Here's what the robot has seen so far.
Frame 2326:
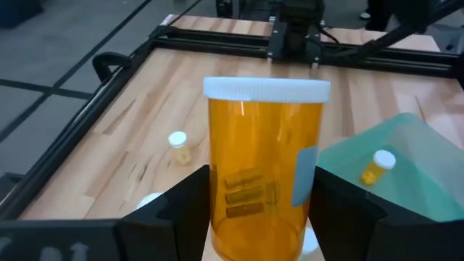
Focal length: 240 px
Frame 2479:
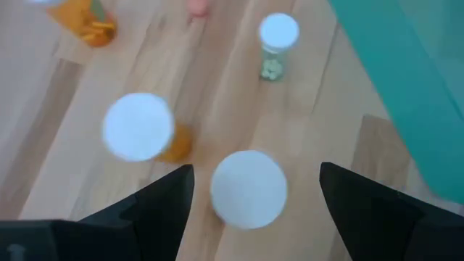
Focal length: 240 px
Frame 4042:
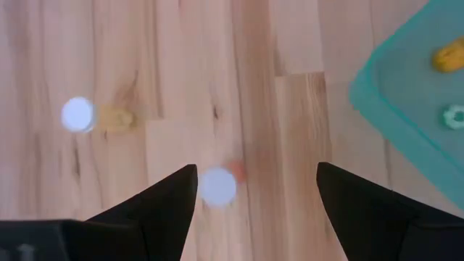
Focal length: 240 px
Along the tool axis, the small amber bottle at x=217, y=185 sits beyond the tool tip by 4.2 cm.
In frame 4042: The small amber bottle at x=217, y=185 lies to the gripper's left.
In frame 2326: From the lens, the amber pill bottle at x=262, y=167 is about 7.7 cm away.
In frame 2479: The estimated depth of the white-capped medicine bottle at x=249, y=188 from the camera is 13.6 cm.
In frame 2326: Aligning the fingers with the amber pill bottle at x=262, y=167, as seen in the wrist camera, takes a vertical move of 1.9 cm up.
